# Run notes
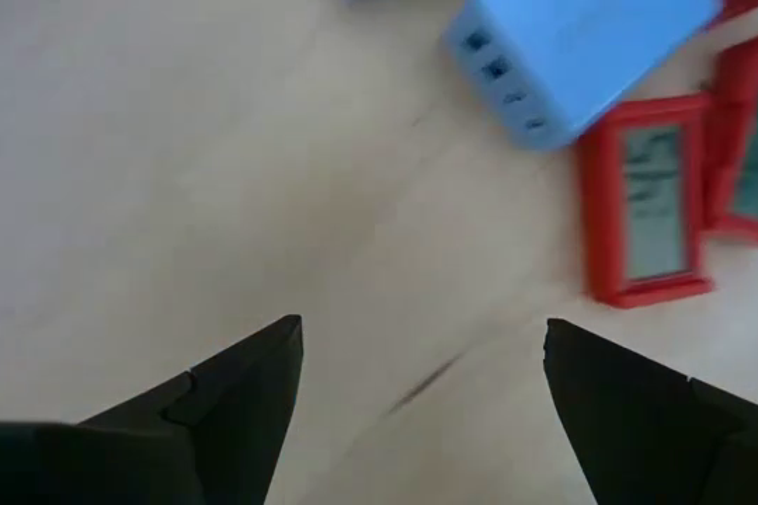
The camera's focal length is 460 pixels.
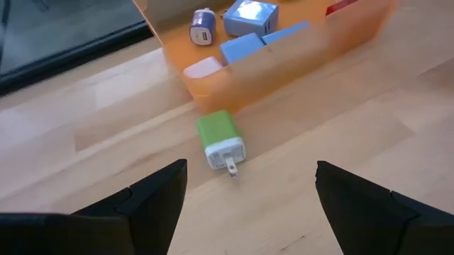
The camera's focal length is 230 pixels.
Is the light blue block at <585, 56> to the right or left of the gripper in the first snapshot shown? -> Right.
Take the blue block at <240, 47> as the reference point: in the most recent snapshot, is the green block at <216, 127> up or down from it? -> Down.
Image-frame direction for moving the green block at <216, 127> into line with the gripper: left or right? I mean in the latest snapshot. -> Right.
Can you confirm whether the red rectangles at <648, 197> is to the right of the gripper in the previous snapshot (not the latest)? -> Yes.
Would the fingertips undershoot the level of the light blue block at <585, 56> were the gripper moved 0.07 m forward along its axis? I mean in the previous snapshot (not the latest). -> No.
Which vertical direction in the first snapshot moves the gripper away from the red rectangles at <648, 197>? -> Down.
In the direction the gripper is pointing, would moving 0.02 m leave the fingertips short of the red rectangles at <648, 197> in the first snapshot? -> Yes.
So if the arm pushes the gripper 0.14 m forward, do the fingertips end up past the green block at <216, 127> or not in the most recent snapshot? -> Yes.
